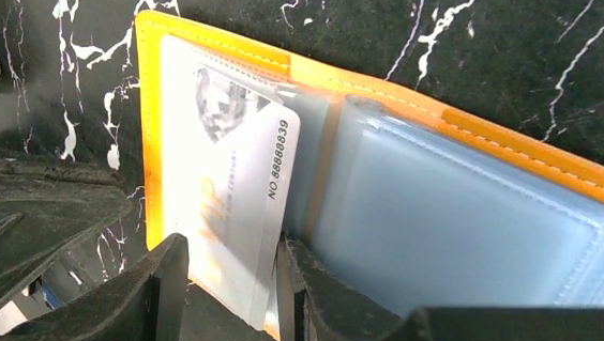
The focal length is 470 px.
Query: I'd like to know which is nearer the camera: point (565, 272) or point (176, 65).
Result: point (565, 272)
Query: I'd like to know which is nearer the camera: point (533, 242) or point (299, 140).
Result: point (533, 242)
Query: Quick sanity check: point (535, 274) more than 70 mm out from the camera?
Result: yes
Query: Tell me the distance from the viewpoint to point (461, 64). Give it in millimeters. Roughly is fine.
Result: 108 mm
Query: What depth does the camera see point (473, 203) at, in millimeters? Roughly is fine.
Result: 104 mm
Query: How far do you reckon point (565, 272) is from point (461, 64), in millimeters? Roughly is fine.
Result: 48 mm
